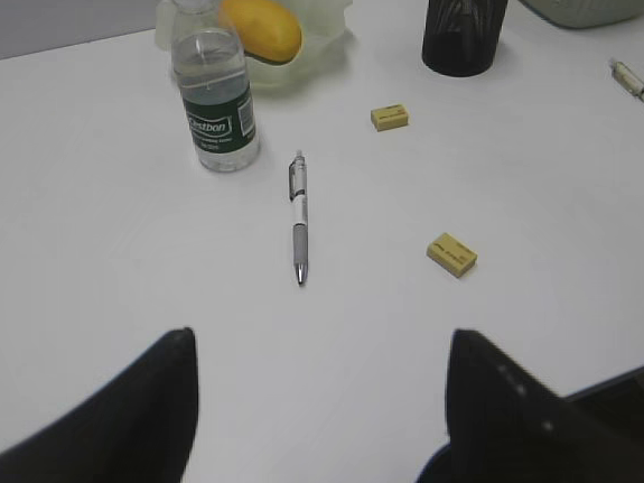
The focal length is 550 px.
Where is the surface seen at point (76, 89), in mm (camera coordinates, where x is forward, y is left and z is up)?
(590, 266, 165)

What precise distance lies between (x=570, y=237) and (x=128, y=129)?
16.48 inches

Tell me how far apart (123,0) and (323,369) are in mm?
496

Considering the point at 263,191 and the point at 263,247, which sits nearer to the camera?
the point at 263,247

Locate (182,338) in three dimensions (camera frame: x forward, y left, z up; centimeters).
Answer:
(11.1, 2.8, -1.9)

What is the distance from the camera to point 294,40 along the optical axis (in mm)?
580

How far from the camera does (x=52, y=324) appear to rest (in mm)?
407

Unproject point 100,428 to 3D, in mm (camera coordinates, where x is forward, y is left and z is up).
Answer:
(80, 32, -27)

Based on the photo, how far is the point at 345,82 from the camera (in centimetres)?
58.8

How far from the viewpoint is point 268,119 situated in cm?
55.2

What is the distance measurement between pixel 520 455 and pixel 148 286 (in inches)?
14.96

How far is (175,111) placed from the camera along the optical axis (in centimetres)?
56.2

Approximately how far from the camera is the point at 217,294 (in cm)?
42.1

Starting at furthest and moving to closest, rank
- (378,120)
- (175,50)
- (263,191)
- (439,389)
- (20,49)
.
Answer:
(20,49) > (378,120) > (263,191) > (175,50) > (439,389)

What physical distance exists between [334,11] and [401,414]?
0.441 m

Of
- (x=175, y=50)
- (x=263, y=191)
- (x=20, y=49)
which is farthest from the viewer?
(x=20, y=49)

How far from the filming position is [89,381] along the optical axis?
1.243 ft

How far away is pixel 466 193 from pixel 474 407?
0.398 meters

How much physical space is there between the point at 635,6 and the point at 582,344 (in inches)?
17.48

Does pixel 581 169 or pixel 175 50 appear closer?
pixel 175 50

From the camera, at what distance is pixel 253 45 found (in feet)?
1.938

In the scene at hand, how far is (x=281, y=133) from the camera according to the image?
1.760ft

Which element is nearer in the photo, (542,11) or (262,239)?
(262,239)
